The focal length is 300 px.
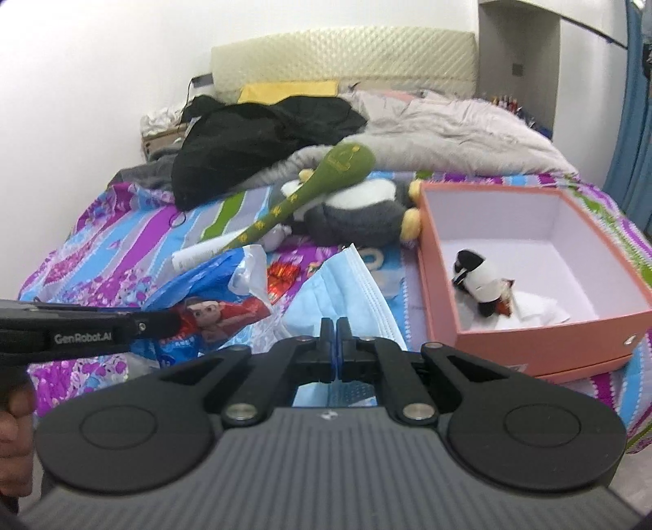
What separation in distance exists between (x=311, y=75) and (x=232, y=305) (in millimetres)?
1957

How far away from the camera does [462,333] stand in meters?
0.24

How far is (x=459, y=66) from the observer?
5.397ft

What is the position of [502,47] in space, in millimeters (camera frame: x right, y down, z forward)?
(1215, -1442, 1526)

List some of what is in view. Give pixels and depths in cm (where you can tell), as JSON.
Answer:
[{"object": "open orange box", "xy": [542, 342], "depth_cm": 23.8}, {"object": "small black-and-white plush", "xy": [479, 281], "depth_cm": 36.8}, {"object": "light blue face mask", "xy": [346, 285]}]

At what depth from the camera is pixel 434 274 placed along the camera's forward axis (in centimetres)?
36.6

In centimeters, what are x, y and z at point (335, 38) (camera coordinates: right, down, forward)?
(2.6, -138.7, 161.9)

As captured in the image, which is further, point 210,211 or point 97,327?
point 210,211

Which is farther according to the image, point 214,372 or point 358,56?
point 358,56

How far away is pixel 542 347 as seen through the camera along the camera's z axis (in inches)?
9.51

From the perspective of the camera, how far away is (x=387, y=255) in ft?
1.75

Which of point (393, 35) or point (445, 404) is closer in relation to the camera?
point (445, 404)

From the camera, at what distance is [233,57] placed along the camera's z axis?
1.68m

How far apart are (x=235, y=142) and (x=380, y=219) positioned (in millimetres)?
453

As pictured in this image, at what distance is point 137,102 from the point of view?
151.1 cm

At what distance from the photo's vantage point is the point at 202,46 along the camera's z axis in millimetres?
1678

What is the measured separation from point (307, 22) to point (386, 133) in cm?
141.7

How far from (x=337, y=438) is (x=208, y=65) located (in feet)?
7.81
